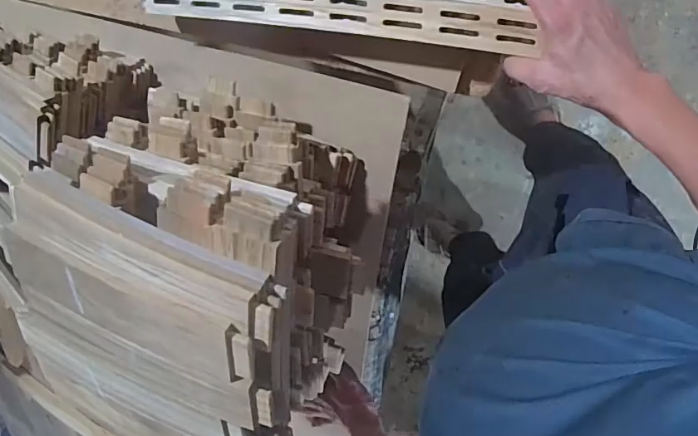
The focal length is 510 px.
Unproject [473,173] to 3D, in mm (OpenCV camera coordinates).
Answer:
(334, -120, 1340)

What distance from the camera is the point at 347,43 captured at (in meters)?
0.476

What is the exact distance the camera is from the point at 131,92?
564 mm

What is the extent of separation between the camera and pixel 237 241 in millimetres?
328

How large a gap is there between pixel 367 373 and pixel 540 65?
1.615ft

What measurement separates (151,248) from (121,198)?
0.065m

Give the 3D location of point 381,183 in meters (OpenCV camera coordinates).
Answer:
(0.036, -0.038, 0.562)

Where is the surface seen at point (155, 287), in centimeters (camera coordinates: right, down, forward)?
(-12.9, 4.9, 31.9)

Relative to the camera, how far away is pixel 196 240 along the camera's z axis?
1.107ft

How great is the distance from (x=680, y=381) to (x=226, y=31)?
1.707ft

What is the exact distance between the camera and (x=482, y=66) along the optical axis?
468mm

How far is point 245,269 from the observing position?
1.070 feet

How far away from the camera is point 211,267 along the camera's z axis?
325 millimetres

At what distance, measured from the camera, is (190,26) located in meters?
0.546

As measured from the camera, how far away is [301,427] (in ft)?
2.607
